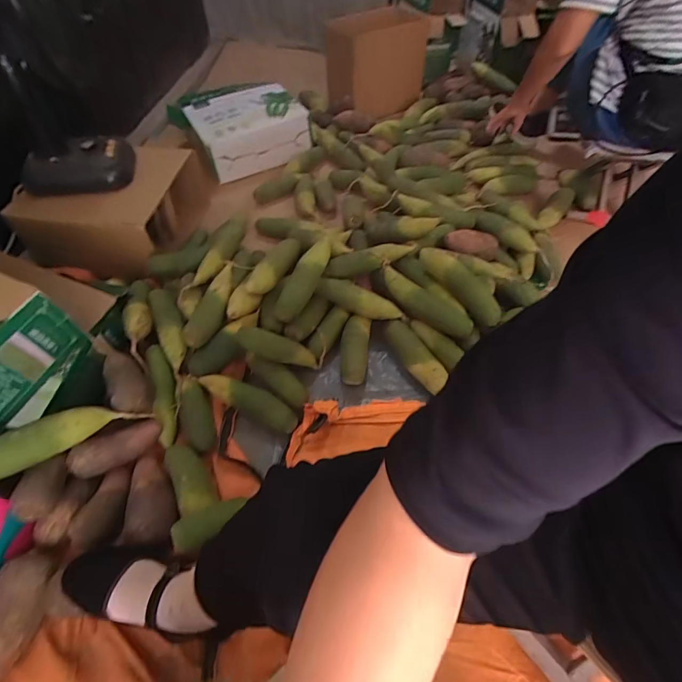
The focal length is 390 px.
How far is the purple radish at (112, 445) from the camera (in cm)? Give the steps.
Edge pixels: (68, 470), (158, 424)
True size ≈ 17.3 cm
Size in the image = √((158 − 68)² + (470 − 424)²) = 101 px
Depth = focal length × true size / size in the image = 390 × 17.3 / 101 = 66.8 cm
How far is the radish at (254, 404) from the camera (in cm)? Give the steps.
Edge pixels: (201, 376), (295, 427)
True size ≈ 21.1 cm
Size in the image = √((295 − 201)² + (427 − 376)²) = 107 px
Depth = focal length × true size / size in the image = 390 × 21.1 / 107 = 76.9 cm
